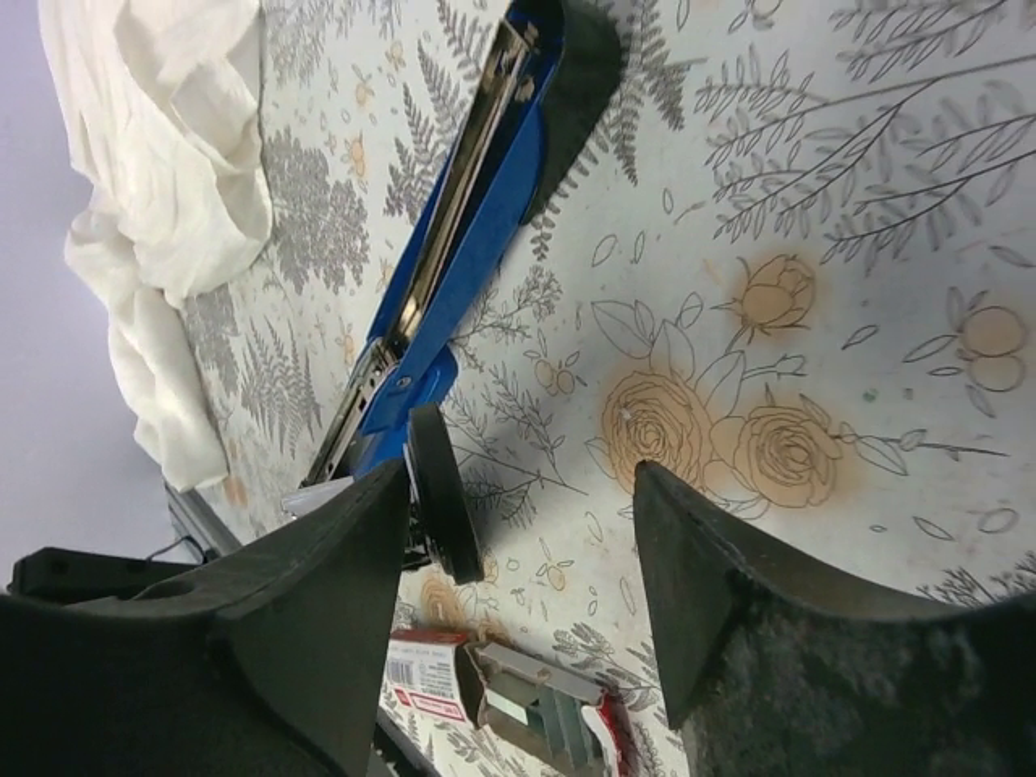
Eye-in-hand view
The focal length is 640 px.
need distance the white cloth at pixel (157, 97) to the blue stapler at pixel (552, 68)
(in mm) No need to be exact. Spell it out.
three hundred twenty millimetres
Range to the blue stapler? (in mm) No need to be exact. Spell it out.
one hundred fifty-seven millimetres
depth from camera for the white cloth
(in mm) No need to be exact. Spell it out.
three hundred sixty-eight millimetres
